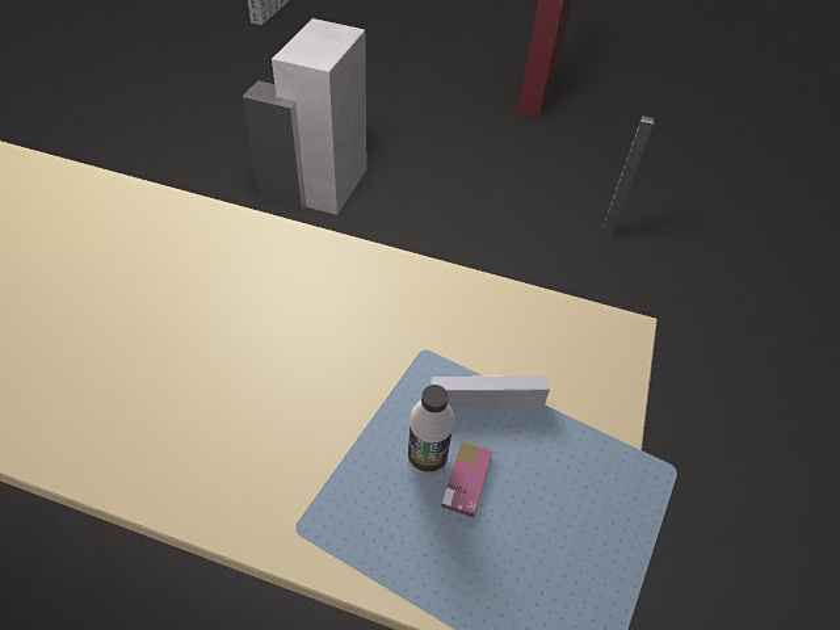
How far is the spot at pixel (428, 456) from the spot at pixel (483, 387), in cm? Around 13.4 cm.
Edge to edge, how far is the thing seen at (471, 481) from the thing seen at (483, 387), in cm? Around 5.8 cm.
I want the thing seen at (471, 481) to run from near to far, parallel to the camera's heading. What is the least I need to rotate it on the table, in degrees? Around 15 deg.
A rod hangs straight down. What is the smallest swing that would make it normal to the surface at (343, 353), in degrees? Around 0 deg.
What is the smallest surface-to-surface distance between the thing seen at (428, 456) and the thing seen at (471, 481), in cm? Around 1.0 cm.
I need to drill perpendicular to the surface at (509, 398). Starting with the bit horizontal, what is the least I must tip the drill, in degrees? Around 0 deg.
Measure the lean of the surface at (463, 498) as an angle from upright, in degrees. Around 90 deg.
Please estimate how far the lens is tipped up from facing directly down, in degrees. Around 41 deg.
